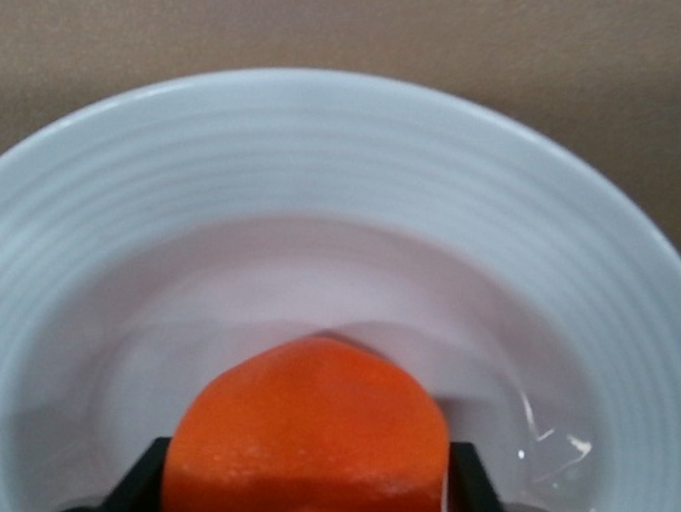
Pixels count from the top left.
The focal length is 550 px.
Query: Is the plate seen at [103, 208] less than 76 millimeters out from the lens? Return a boolean.
Result: false
Query: In terms of distance from the camera, does the spot at pixel [282, 180] exceed the spot at pixel [99, 352]? Return a boolean.
Result: false
Query: Let me know the depth of the orange seen at [305, 471]. [millimetres] Roughly is fine. Leave out the unit.
Result: 117
Query: Distance from the spot at pixel [99, 352] to the plate seen at [103, 208]? [millimetres] Roughly is fine. Leave out the unit.
Result: 46
Query: Give an estimate of the distance between the orange seen at [305, 471] and the spot at pixel [73, 93]. [millimetres] Roughly is fine. Leave out the unit.
Result: 107
Query: Taking depth into account, what's the distance between the spot at pixel [282, 180] and the spot at pixel [492, 233]? [millimetres] Roughly is fine. Leave out the unit.
Result: 47
Query: The spot at pixel [73, 93] is how far from the camera? [millimetres] Roughly is fine. Leave out the unit.
Result: 139
